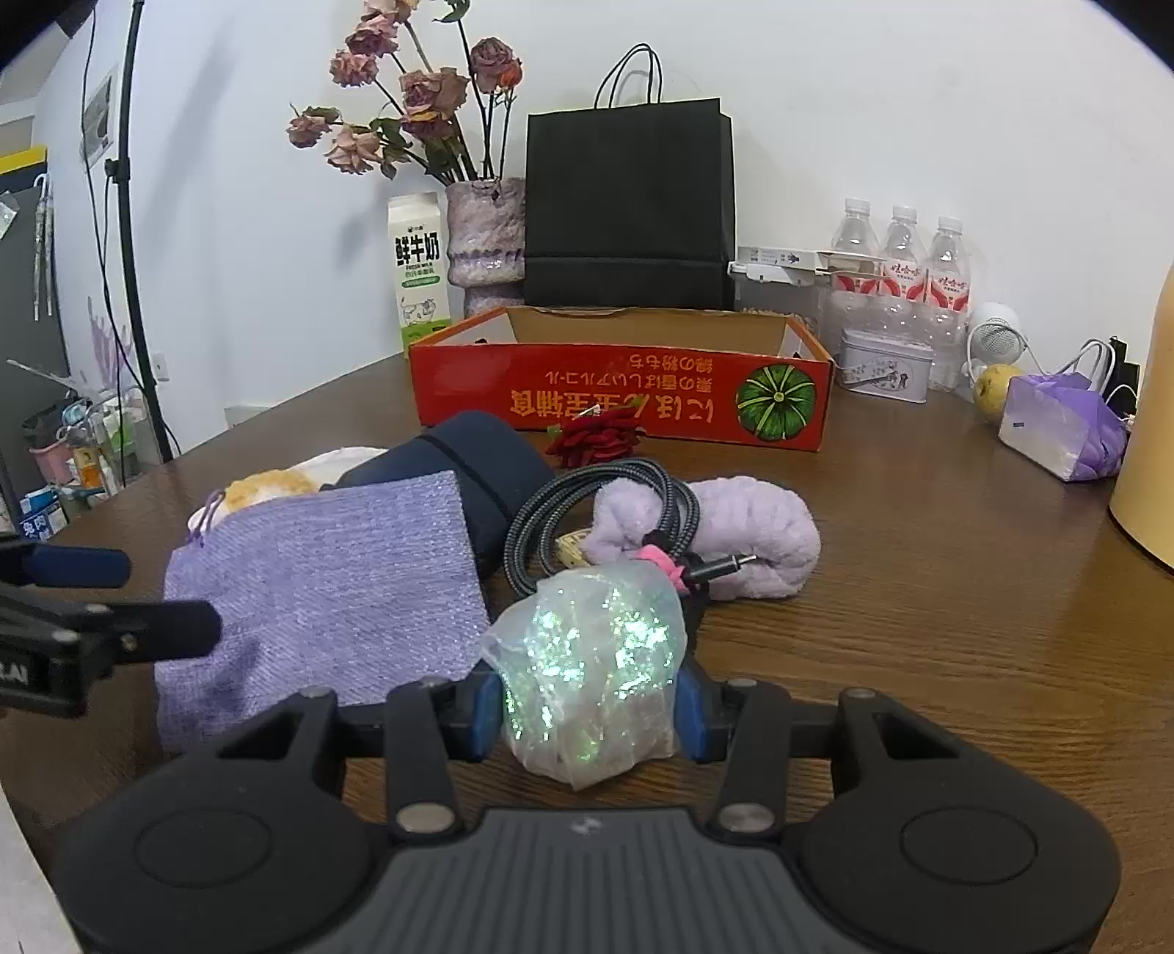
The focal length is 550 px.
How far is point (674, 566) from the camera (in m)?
0.207
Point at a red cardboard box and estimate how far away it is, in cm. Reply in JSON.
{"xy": [706, 376], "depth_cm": 37.0}
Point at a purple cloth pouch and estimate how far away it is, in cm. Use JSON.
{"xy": [352, 591], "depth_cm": 18.3}
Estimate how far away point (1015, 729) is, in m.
0.155
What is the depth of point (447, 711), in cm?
9.5
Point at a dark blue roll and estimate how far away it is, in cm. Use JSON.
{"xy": [499, 472], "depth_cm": 27.2}
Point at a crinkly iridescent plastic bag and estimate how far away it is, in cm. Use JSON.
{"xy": [588, 654], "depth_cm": 12.4}
